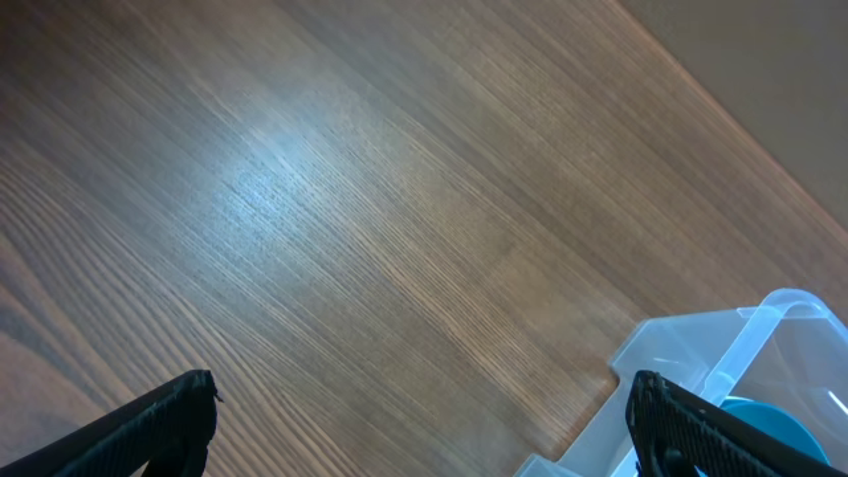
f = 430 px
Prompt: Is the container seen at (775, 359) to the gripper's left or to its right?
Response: right

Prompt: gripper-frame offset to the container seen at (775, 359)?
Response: right by 10.5 inches; down by 6.0 inches; forward by 7.1 inches

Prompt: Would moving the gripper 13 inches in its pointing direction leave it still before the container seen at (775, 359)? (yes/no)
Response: no

